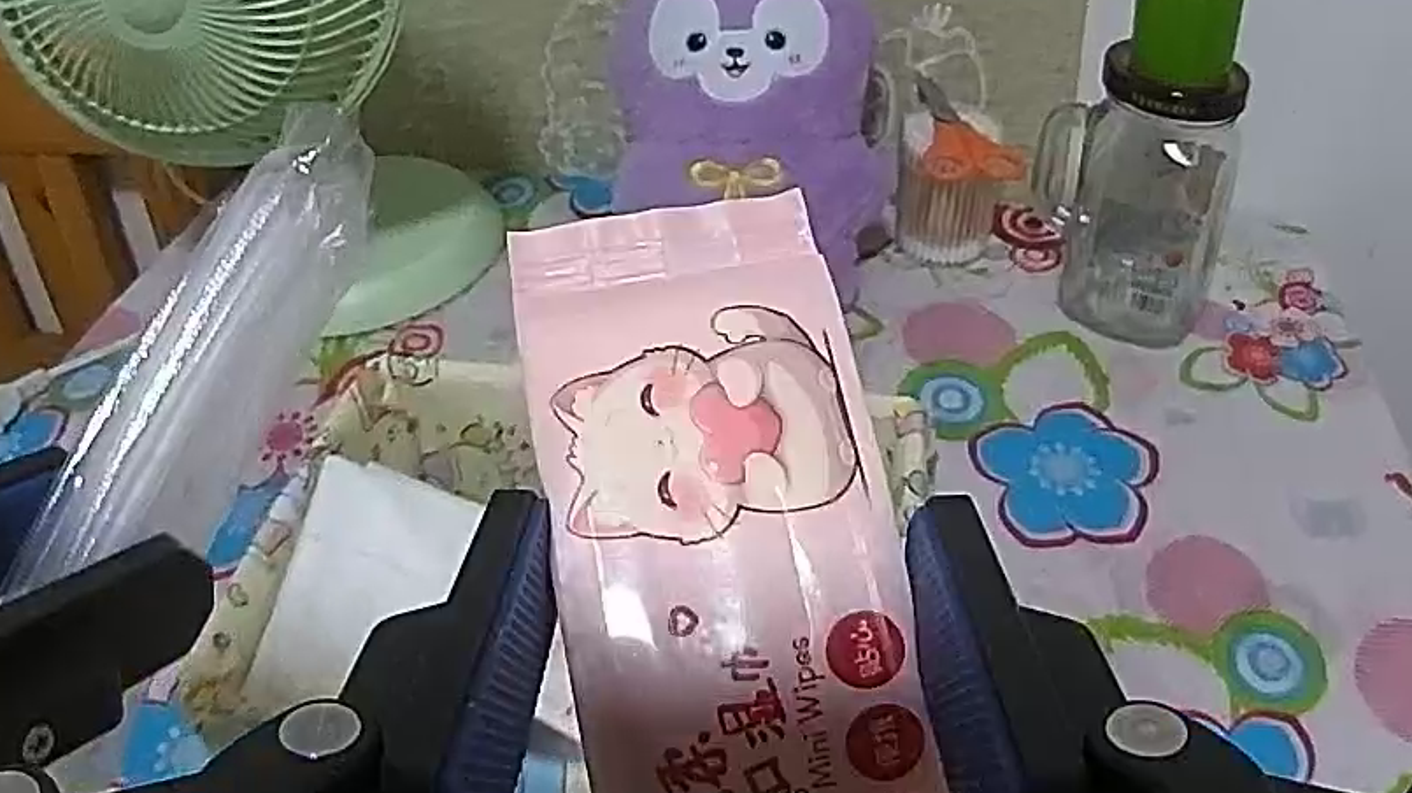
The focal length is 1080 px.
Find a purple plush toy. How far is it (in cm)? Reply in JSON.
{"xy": [742, 53], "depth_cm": 53.4}
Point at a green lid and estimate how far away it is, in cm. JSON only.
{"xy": [1191, 4], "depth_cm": 44.7}
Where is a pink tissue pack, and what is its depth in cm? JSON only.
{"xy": [734, 599], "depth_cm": 11.4}
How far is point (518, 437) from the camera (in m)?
0.38
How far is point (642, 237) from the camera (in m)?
0.14
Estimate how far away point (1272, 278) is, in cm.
57.7
